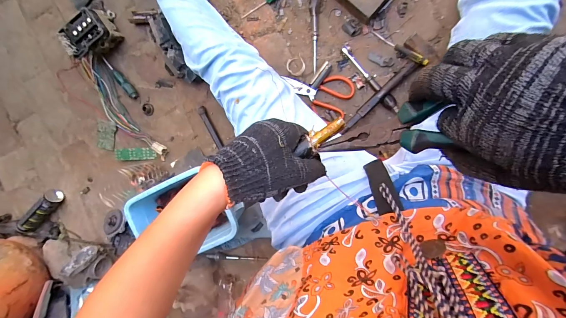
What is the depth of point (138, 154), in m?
0.810
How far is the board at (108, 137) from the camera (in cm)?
82.4
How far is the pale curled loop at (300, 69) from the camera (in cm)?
69.9
